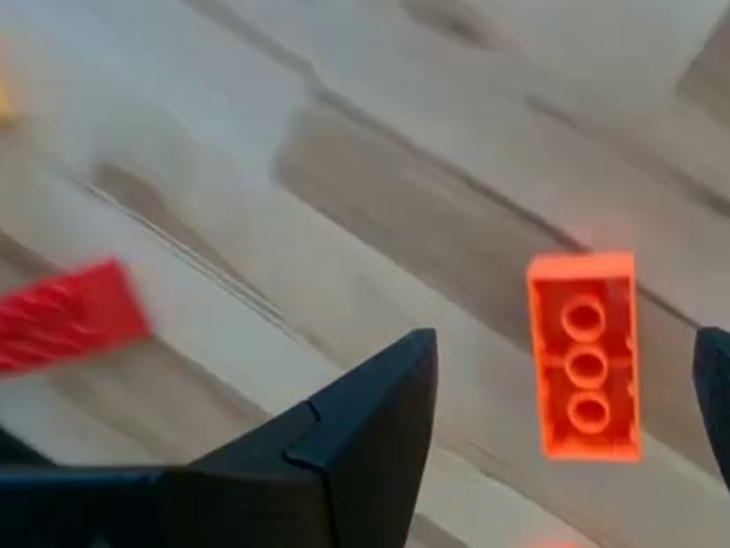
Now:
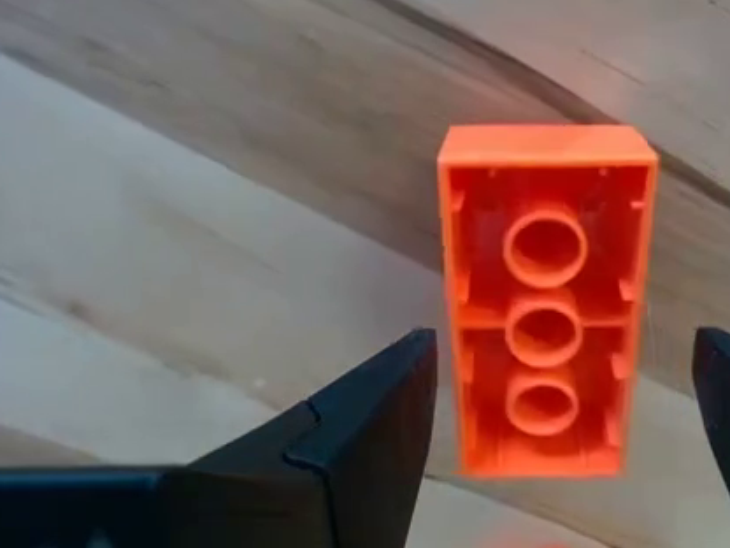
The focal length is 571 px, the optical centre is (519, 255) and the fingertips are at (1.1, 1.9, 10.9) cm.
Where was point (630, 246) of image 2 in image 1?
[627, 320]
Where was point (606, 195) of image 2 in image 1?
[610, 294]
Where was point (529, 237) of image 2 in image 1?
[574, 315]
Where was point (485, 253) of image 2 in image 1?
[552, 324]
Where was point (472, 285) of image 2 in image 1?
[546, 341]
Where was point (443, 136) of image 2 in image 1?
[529, 263]
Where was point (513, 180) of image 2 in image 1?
[565, 286]
